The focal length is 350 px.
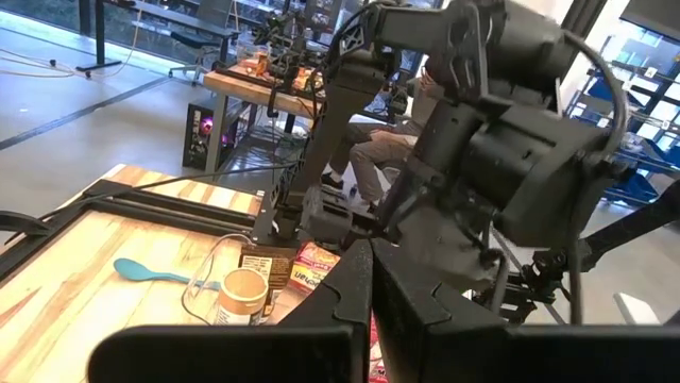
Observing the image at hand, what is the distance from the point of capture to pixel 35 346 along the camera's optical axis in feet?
1.319

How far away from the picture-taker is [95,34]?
12.871 feet

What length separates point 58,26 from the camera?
3935 millimetres

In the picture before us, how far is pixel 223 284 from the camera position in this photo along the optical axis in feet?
1.371

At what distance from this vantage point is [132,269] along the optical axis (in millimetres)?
533

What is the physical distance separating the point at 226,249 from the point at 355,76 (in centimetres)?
40.1

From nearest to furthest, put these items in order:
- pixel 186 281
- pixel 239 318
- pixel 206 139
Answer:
pixel 239 318, pixel 186 281, pixel 206 139

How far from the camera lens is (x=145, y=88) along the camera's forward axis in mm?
3677

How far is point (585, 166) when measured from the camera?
18.7 cm

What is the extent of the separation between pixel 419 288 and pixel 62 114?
342.2cm

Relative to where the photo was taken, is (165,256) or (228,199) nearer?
(165,256)

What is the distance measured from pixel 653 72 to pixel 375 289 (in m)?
4.984

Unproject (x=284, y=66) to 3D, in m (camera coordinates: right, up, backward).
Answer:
(-0.287, 0.635, -1.703)

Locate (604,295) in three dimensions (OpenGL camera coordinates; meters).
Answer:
(2.024, -0.775, -2.629)

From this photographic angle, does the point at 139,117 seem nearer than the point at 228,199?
No

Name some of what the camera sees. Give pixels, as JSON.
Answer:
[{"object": "seated person", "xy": [388, 149]}]

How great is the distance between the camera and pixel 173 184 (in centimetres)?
78.1

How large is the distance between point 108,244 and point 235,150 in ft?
6.874
